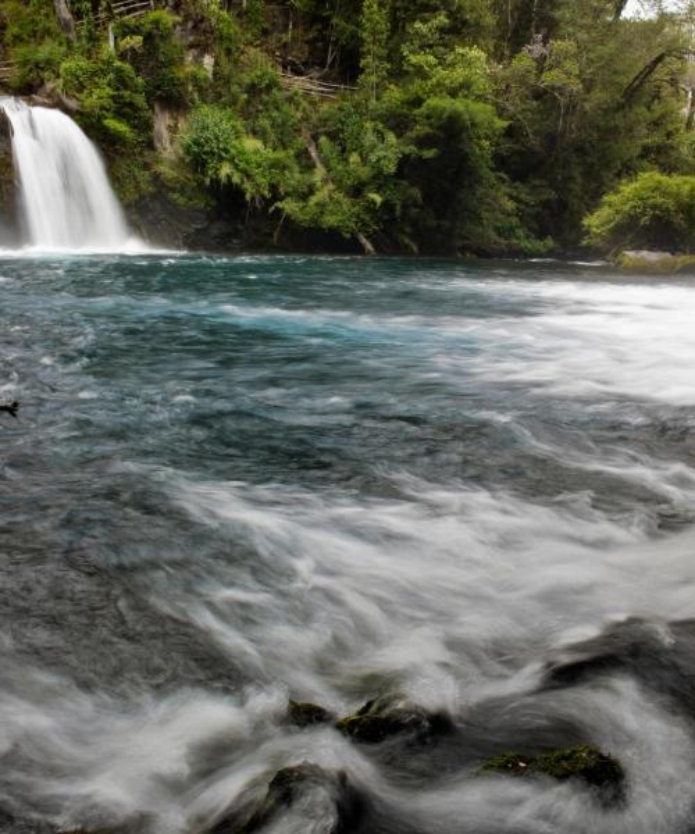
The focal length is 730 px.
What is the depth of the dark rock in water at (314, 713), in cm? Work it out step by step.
Edges: (287, 713), (334, 717)
Actual size ≈ 15.2 cm
Size in the image = √((334 - 287)² + (717 - 713)²) = 47 px
Depth = focal length · actual size / size in the image = 730 · 15.2 / 47 = 236.1 cm
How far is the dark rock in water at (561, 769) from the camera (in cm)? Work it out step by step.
Edges: (488, 760), (622, 780)
Actual size ≈ 37.3 cm
Size in the image = √((622 - 488)² + (780 - 760)²) = 135 px
Depth = focal length · actual size / size in the image = 730 · 37.3 / 135 = 201.7 cm
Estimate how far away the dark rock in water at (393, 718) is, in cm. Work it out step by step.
Edges: (334, 722), (452, 722)
Actual size ≈ 36.3 cm
Size in the image = 452 - 334 = 118 px
Depth = focal length · actual size / size in the image = 730 · 36.3 / 118 = 224.6 cm
